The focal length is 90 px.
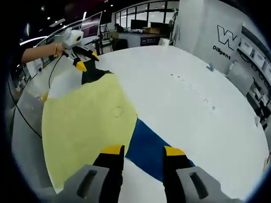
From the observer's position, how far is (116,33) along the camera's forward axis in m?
2.261

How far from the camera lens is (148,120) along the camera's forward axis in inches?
8.82

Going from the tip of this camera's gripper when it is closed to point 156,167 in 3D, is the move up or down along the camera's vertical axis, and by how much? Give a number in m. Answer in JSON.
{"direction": "down", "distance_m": 0.069}

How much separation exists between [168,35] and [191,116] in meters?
2.585

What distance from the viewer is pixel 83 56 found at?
280mm

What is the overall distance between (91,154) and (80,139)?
0.162 ft

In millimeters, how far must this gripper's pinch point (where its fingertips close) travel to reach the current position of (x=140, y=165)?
73

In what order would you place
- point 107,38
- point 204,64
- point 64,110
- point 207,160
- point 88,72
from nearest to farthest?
point 207,160
point 64,110
point 88,72
point 204,64
point 107,38

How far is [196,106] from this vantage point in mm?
261

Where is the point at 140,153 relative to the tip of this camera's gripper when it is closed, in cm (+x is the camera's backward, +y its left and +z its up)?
(-4.2, 1.1, -4.2)

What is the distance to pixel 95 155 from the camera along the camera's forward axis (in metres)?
0.157

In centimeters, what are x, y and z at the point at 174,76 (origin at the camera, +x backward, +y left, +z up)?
(-36.2, -15.4, 13.1)

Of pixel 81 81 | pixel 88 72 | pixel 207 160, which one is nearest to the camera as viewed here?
pixel 207 160

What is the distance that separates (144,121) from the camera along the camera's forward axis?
0.220 metres

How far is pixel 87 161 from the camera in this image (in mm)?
145

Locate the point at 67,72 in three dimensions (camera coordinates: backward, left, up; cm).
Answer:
(-39.4, 45.8, 20.9)

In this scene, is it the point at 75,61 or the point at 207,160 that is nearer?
the point at 207,160

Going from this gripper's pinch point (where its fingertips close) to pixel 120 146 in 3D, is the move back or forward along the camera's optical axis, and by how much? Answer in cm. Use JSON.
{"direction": "back", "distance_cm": 3.0}

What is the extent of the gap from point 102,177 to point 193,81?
0.446 meters

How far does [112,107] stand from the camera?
0.235m

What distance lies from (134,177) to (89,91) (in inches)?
11.47

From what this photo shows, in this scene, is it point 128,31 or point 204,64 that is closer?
point 204,64

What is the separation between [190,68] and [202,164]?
50.6cm

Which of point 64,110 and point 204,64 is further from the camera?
point 204,64

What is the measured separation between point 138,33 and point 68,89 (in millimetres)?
2143

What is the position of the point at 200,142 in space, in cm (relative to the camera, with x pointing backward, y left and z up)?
(-18.4, -16.0, -9.6)

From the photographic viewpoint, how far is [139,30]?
1.656 metres
